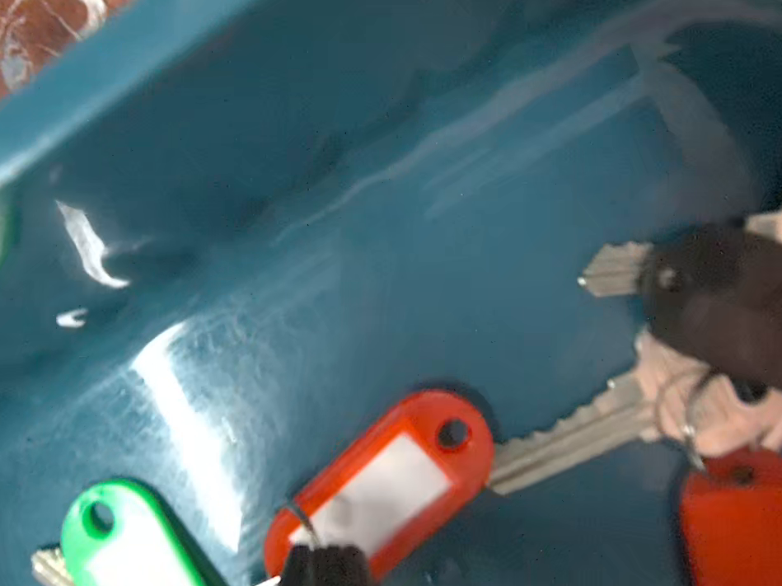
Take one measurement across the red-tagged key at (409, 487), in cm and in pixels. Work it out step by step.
Real size: about 2.1 cm
Edge pixels: (363, 435), (442, 524)
Apparent size = sqrt((442 - 363)^2 + (524 - 435)^2) = 119 px
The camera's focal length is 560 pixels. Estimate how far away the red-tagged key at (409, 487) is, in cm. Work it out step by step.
Depth = focal length * real size / apparent size = 560 * 2.1 / 119 = 9.9 cm
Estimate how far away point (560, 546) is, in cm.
10.3
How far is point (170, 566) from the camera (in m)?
0.108
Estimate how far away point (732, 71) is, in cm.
9.4
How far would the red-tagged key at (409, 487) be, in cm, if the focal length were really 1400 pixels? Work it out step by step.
Depth = focal length * real size / apparent size = 1400 * 2.1 / 119 = 24.7 cm
